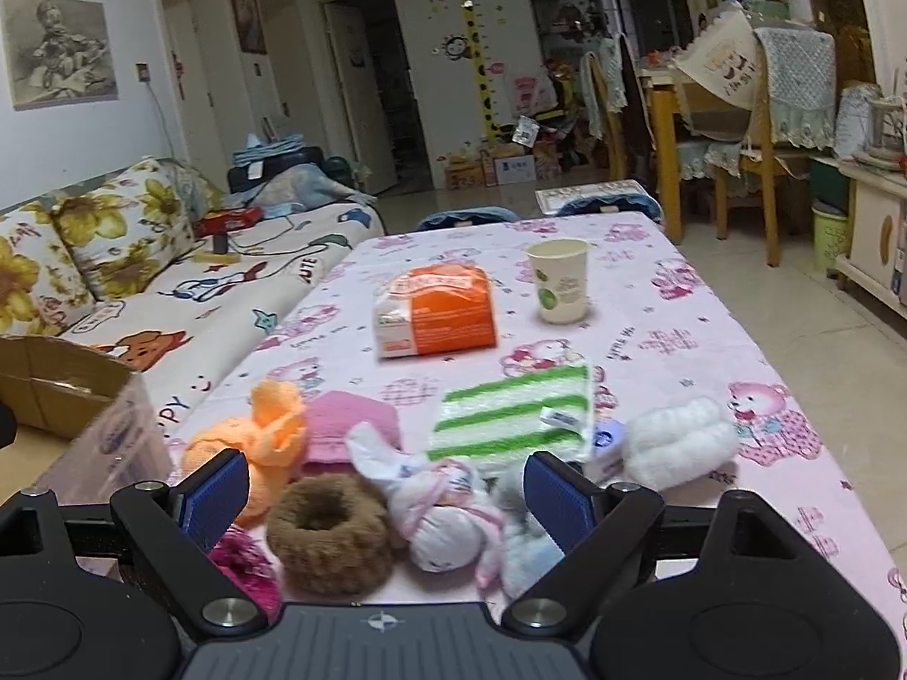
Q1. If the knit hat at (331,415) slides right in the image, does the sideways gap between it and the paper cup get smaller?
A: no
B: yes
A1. B: yes

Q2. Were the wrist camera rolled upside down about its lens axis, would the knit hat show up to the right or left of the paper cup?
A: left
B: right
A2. B: right

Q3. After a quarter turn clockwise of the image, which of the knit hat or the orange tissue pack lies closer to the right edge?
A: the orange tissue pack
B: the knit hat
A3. A: the orange tissue pack

